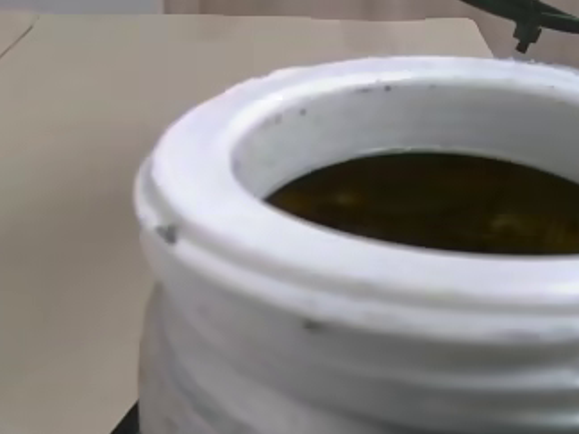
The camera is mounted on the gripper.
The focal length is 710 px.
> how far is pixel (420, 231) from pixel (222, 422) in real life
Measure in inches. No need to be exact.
1 in.
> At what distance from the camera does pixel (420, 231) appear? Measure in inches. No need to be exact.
3 in.
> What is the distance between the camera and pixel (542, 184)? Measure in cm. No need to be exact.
7 cm.
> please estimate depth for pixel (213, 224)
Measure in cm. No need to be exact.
6 cm.
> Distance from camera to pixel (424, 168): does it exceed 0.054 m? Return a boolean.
True
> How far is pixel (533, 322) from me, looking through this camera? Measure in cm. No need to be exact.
5 cm.
